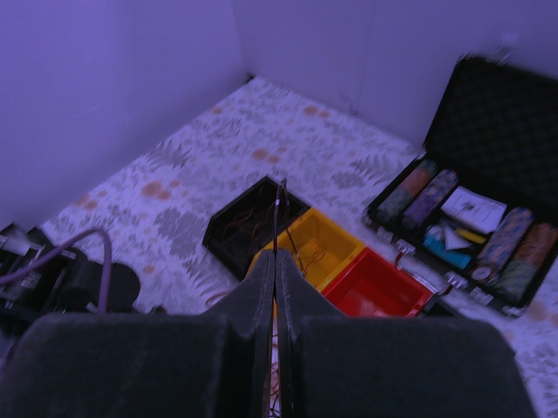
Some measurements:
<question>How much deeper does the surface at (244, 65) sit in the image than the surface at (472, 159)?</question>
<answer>Approx. 38.1 centimetres</answer>
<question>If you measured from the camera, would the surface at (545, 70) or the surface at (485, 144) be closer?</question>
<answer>The surface at (545, 70)</answer>
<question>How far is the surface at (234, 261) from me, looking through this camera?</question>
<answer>Approx. 59.8 centimetres</answer>
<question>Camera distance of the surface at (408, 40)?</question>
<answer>Approx. 66.8 centimetres</answer>
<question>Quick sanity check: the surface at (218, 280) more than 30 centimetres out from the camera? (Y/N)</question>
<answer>Y</answer>
